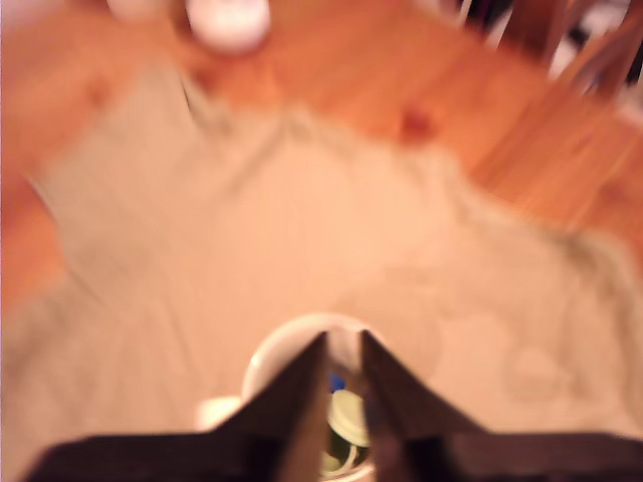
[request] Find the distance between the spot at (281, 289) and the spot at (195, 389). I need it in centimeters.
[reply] 8.9
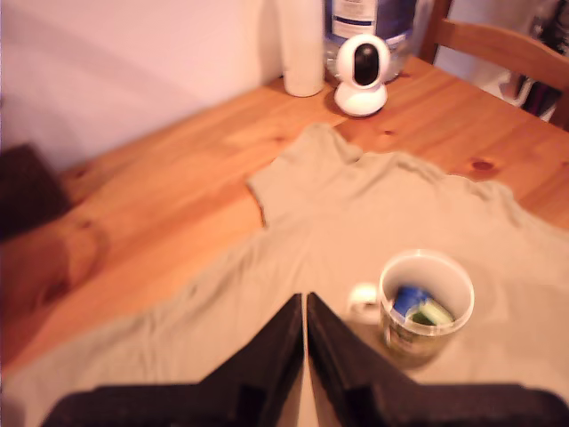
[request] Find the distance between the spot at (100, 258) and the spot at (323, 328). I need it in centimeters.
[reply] 47.3
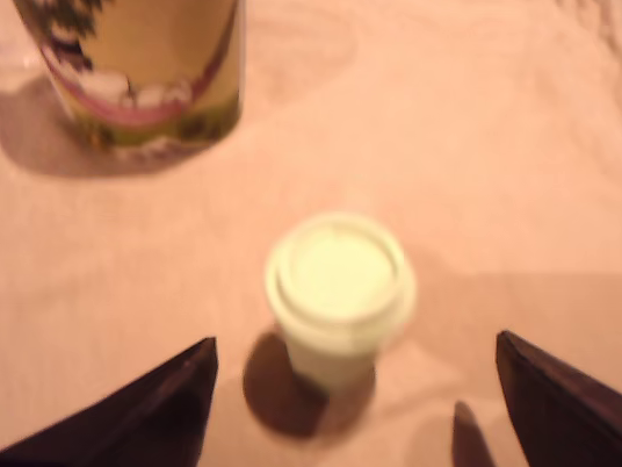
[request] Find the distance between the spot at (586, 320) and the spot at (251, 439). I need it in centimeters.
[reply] 10.9
